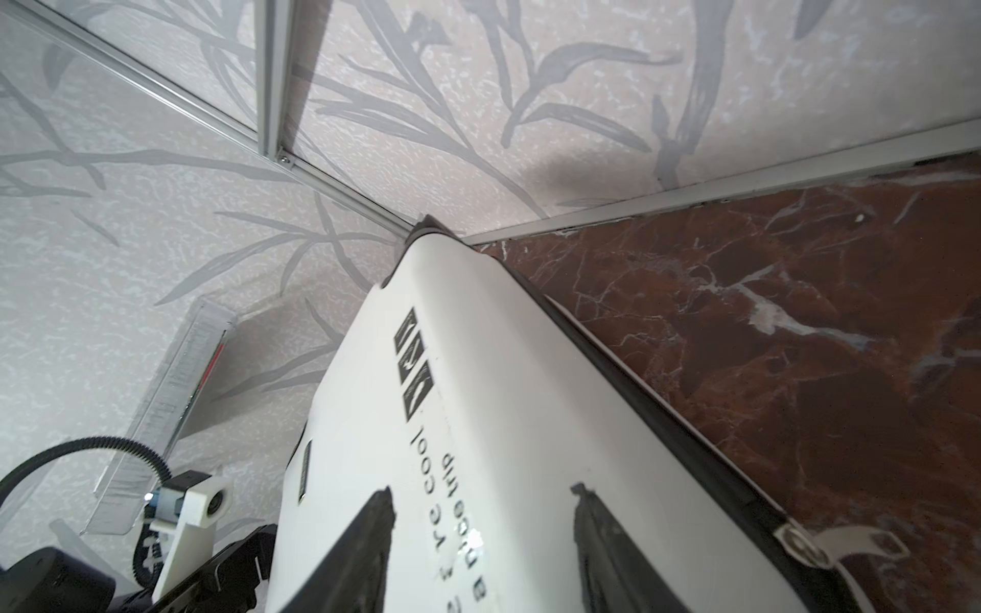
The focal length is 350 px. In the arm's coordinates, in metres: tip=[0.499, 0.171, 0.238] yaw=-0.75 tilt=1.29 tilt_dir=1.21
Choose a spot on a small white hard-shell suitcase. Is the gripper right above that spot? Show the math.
Small white hard-shell suitcase: pixel (498, 477)
Spot straight below the gripper: (551, 516)
Error right in the image ≈ -0.016 m
Error up in the image ≈ 0.013 m
Image right, in the arm's axes = (cos(yaw), sin(yaw)) = (cos(-0.75), sin(-0.75)) = (0.732, -0.682)
Image up, in the arm's axes = (-sin(yaw), cos(yaw)) = (0.682, 0.732)
Move = error right × image right + error up × image up = -0.016 × (0.732, -0.682) + 0.013 × (0.682, 0.732) = (-0.003, 0.020) m
Target = tip + move = (0.499, 0.171) + (-0.003, 0.020) = (0.496, 0.191) m
Distance to move = √((-0.003)² + 0.020²) = 0.02022 m
Lined up (within 0.02 m)? 0.02022 ≥ 0.02, so no
